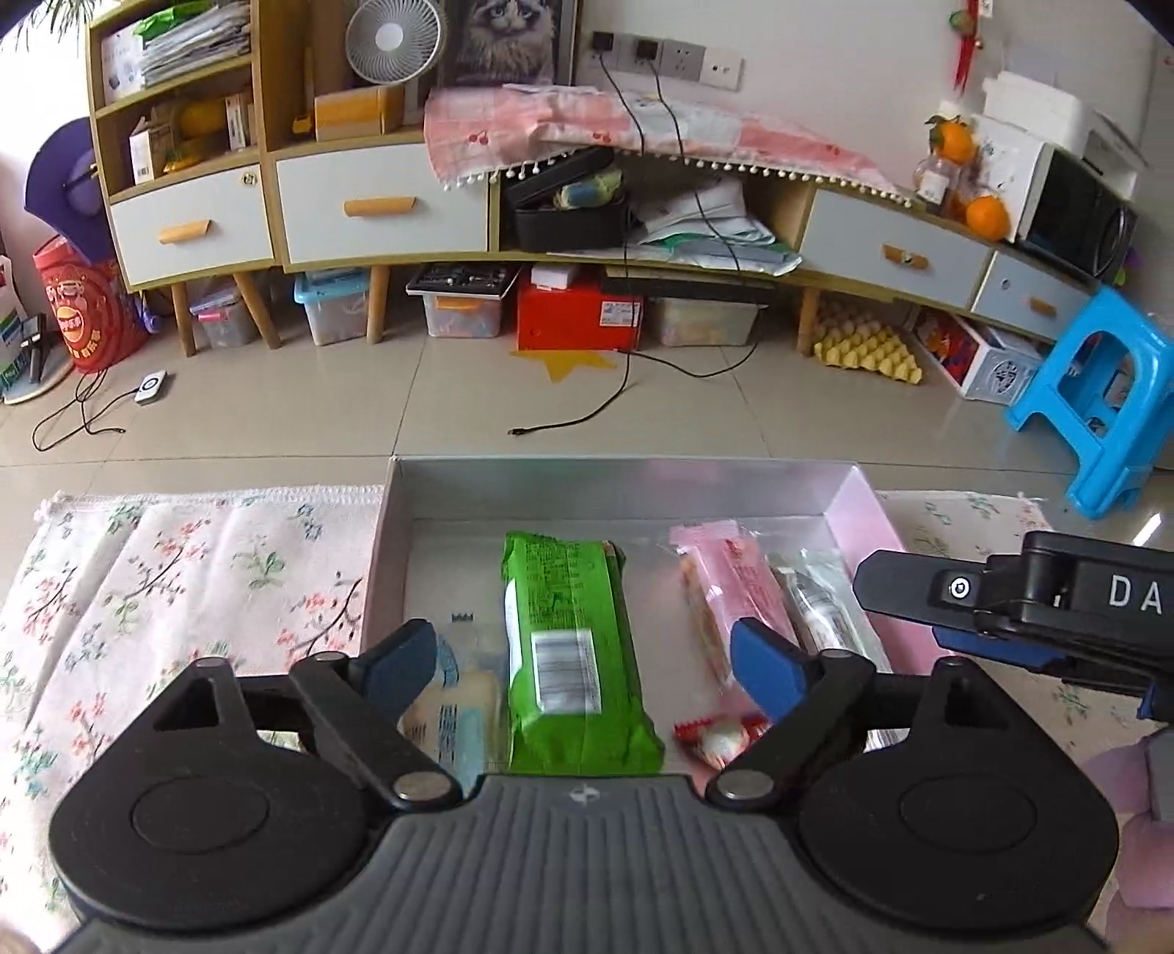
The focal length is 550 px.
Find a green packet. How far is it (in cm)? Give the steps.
Position in the image: (571, 645)
Edges: (510, 656), (634, 651)
Size in the image = sqrt((634 - 510)^2 + (656 - 651)^2) = 124 px
Actual size ≈ 4.5 cm
Distance from the camera = focal length * actual size / size in the image = 550 * 4.5 / 124 = 20.0 cm
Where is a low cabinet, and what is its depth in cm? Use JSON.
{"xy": [382, 206], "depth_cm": 74.3}
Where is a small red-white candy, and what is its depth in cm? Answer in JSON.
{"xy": [723, 737], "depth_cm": 19.4}
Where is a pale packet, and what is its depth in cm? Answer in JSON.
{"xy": [459, 704], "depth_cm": 19.3}
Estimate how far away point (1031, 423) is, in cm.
102.6
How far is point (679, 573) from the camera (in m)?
0.27
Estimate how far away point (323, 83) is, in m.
0.65
